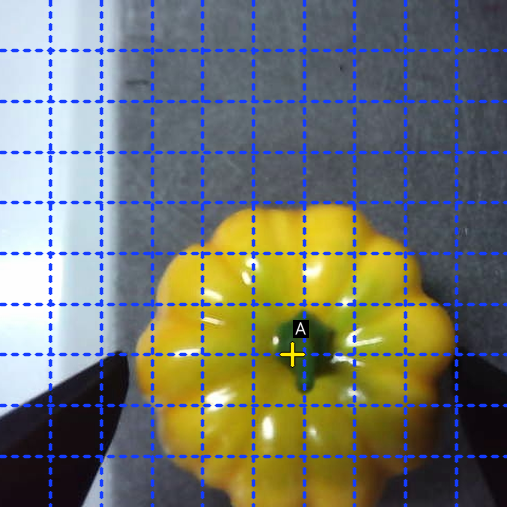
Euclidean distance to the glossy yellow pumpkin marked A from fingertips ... 22 mm
